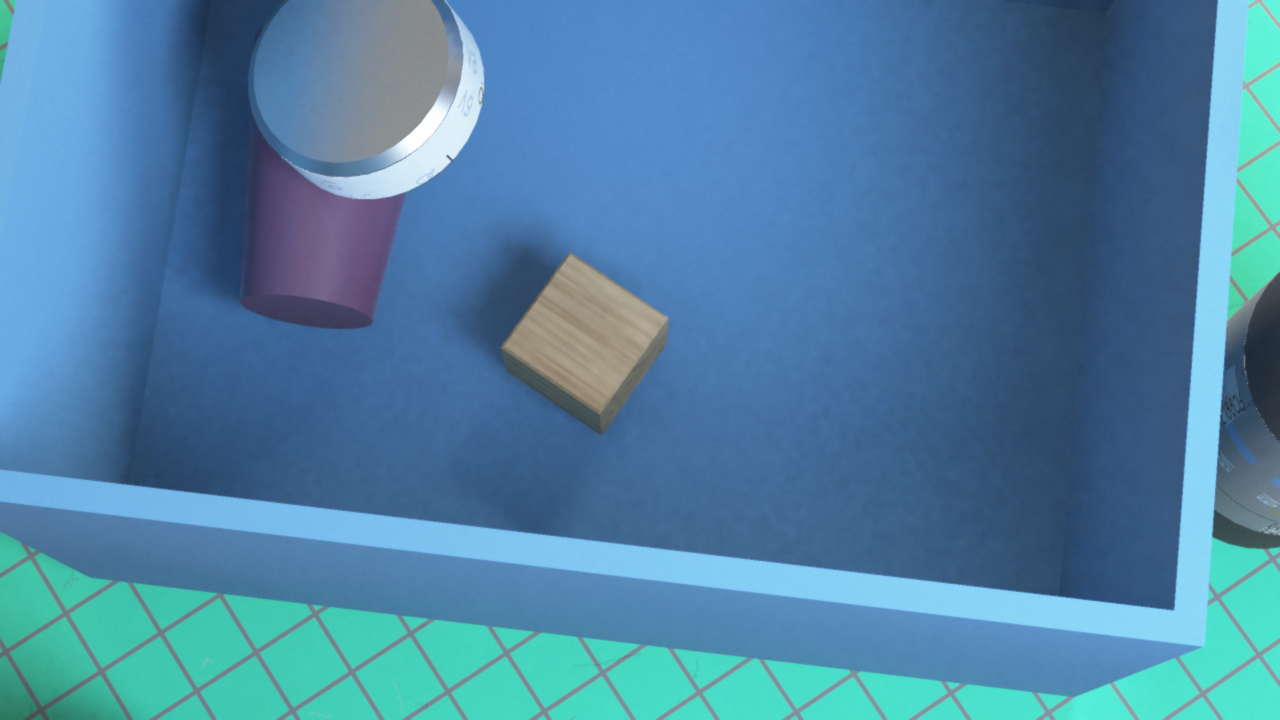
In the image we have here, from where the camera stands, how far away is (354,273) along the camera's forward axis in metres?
0.895

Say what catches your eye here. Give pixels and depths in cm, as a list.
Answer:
- can [366, 91]: 84.7 cm

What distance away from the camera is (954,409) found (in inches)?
37.02

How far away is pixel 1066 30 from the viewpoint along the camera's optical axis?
0.976 m

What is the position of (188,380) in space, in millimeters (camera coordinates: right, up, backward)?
(-186, -8, -944)

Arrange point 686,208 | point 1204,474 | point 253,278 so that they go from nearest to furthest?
point 1204,474 → point 253,278 → point 686,208

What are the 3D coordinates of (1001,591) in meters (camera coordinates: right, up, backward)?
(0.112, -0.071, -0.707)

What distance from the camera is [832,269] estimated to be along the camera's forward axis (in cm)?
95.3

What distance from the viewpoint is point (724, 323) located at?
94.9cm

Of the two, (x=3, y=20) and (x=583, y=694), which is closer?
(x=583, y=694)

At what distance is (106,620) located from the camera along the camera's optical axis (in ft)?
3.039

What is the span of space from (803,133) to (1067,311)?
0.436 ft

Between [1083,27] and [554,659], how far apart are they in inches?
13.72

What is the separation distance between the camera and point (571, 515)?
0.932 metres

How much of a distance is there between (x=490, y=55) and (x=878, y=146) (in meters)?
0.169

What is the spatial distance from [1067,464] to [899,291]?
9.9cm

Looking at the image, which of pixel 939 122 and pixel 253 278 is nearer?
pixel 253 278

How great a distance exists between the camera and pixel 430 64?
0.843m
